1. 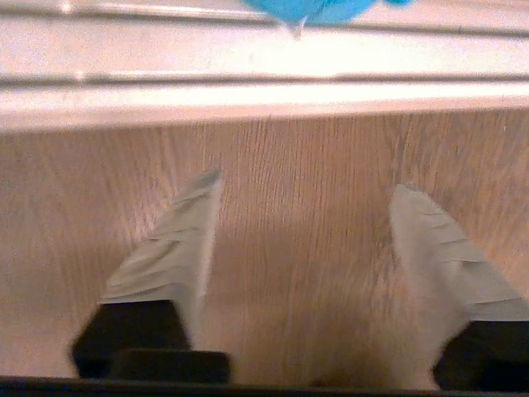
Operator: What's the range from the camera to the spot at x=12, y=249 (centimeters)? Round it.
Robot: 35cm.
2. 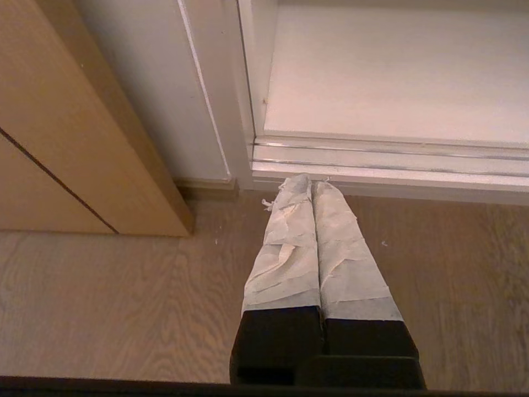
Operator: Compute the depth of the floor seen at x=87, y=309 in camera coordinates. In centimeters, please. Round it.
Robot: 71cm.
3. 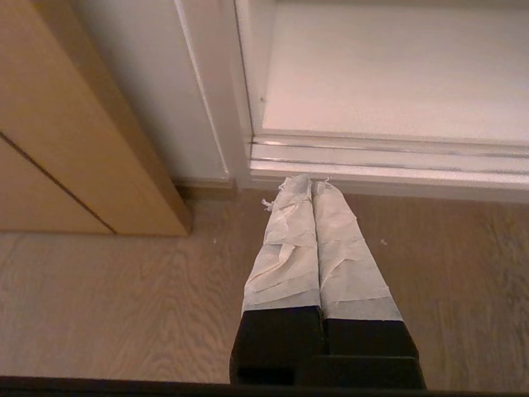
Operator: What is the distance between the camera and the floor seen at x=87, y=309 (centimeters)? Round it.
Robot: 71cm.
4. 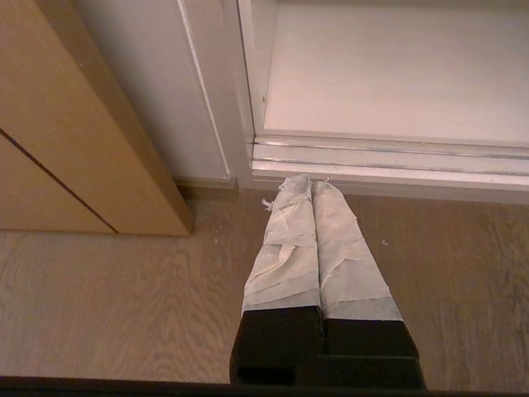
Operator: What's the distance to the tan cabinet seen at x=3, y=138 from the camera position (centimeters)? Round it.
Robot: 46cm.
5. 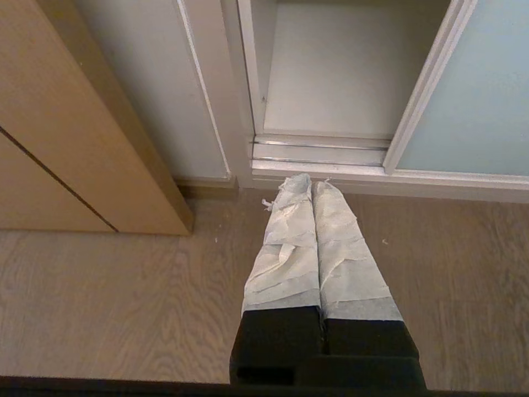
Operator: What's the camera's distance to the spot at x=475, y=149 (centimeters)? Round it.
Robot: 65cm.
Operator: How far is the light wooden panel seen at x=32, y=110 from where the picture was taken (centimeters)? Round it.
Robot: 41cm.
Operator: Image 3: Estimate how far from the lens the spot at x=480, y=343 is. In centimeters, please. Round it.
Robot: 64cm.
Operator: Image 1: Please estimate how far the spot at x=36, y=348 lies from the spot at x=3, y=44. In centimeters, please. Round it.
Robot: 34cm.
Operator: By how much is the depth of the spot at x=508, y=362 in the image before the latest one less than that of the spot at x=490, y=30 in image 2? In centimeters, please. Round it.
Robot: 29cm.
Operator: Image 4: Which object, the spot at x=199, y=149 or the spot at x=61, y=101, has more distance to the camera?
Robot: The spot at x=199, y=149.
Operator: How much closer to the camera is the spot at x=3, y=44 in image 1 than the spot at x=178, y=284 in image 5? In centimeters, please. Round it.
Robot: 49cm.
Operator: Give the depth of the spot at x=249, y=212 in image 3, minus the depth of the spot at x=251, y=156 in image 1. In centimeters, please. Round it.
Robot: 38cm.
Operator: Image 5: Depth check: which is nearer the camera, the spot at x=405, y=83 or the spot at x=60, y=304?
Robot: The spot at x=60, y=304.
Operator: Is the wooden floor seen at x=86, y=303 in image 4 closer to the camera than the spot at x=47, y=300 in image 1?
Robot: No.
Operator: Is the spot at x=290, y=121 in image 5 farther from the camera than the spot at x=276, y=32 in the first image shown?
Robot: Yes.
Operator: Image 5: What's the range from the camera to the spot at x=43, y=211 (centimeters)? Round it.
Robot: 67cm.
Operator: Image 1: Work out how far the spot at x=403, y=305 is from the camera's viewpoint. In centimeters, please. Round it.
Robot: 65cm.
